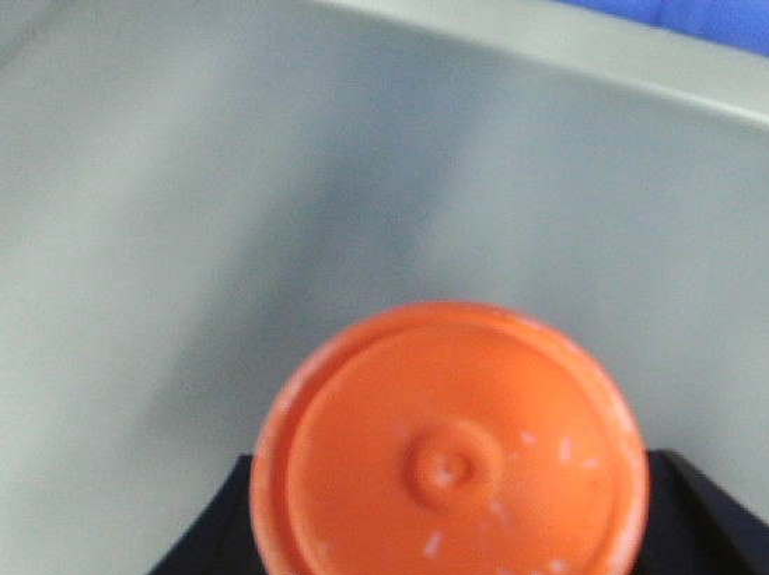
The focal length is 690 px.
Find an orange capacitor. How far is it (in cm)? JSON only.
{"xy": [450, 469], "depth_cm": 8.3}
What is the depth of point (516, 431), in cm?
8.4
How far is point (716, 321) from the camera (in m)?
0.21
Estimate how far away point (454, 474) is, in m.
0.08
